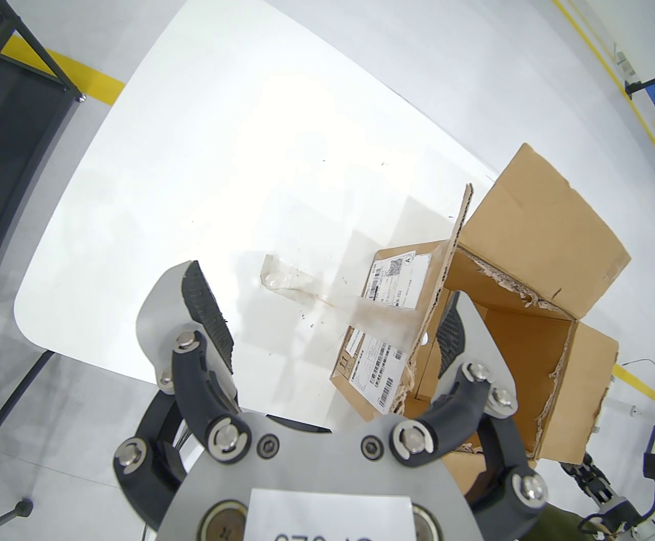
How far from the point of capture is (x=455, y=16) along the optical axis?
1244mm

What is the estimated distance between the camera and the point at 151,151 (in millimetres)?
321

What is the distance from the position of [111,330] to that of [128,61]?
1.07m

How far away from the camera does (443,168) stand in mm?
477

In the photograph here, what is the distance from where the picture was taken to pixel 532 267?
0.31 m

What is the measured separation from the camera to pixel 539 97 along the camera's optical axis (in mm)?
1450

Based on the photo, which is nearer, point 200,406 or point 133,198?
point 200,406

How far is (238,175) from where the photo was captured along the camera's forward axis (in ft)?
1.18

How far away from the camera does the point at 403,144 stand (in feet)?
1.47

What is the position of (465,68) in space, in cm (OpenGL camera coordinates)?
(81.9, 115.5, -127.1)

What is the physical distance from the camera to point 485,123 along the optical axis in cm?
132.2

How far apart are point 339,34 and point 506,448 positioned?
152.2 centimetres

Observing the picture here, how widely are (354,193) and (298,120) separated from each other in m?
0.15

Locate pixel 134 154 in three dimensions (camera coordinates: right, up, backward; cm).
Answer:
(-24.6, 16.3, -31.4)

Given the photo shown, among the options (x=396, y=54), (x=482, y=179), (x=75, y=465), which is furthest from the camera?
(x=396, y=54)

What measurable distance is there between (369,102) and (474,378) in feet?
1.59

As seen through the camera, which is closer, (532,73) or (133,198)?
(133,198)

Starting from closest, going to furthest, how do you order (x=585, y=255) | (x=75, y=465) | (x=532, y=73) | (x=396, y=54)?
1. (x=585, y=255)
2. (x=75, y=465)
3. (x=396, y=54)
4. (x=532, y=73)

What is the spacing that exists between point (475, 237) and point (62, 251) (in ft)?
1.67

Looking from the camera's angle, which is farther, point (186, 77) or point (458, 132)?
point (458, 132)

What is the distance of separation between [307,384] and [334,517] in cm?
37.6

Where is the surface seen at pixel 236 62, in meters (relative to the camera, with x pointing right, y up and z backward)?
(-0.124, 0.323, -0.352)

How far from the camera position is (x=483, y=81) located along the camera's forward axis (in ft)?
4.29
